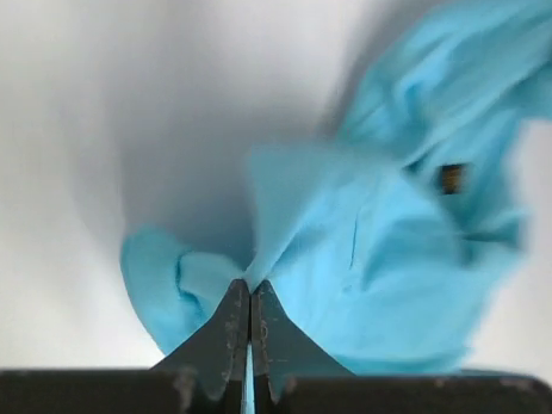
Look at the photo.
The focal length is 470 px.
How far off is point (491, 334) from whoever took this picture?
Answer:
32.0 centimeters
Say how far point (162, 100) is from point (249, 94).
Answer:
4.3 centimeters
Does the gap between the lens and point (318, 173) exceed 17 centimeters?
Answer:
Yep
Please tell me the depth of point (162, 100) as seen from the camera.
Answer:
22.7 centimeters
